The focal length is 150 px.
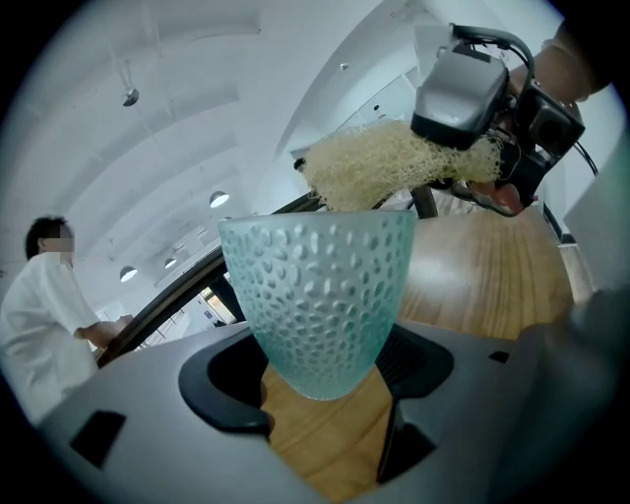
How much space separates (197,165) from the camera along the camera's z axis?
268.4cm

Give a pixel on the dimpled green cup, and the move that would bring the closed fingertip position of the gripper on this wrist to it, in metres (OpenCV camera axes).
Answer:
(315, 296), offset (-0.008, -0.035, -0.054)

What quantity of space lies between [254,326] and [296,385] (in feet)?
0.21

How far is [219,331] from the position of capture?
7.6 centimetres

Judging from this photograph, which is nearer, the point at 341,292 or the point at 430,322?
the point at 341,292

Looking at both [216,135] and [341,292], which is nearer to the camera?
[341,292]

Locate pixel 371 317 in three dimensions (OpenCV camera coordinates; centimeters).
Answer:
(2.6, 3.3, 6.5)

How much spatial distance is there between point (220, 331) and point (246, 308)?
0.096 ft

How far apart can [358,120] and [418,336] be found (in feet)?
14.44

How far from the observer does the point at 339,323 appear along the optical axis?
0.199ft

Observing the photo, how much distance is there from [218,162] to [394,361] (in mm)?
4584

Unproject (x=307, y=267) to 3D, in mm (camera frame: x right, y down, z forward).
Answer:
(-3, 7, 53)

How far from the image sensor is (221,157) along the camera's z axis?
305.9cm

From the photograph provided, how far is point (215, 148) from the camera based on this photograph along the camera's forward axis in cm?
269.8

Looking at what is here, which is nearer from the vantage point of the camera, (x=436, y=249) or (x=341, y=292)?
(x=341, y=292)

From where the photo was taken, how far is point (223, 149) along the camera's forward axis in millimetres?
2924

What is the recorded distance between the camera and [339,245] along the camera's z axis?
0.05 m

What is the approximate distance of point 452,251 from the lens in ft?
0.94
